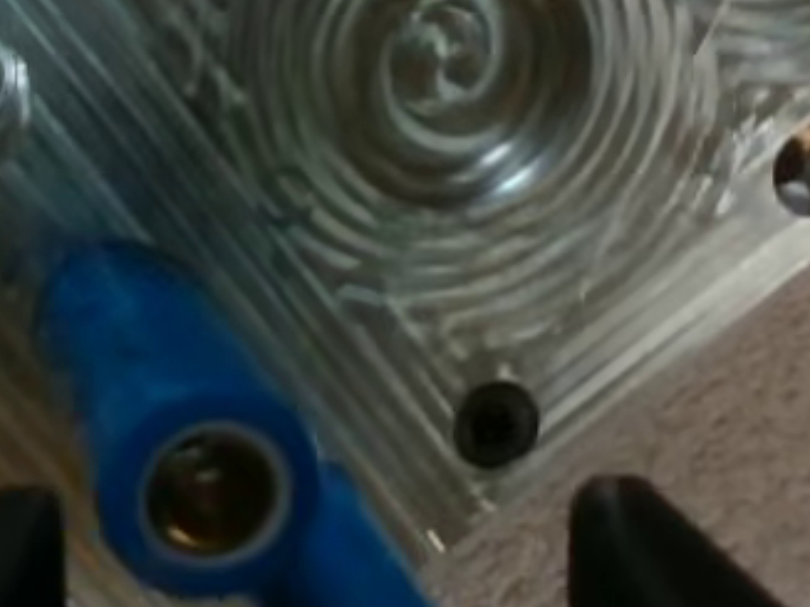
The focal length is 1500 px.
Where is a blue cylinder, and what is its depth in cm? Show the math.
Pixel: (204, 457)
Endpoints: (87, 446), (269, 386)
Apparent size = √((269 − 87)² + (446 − 386)²) = 192 px
Actual size ≈ 1.5 cm
Depth = focal length × actual size / apparent size = 1500 × 1.5 / 192 = 11.7 cm
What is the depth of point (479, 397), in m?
0.17
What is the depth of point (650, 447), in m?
0.24
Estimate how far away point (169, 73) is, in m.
0.15
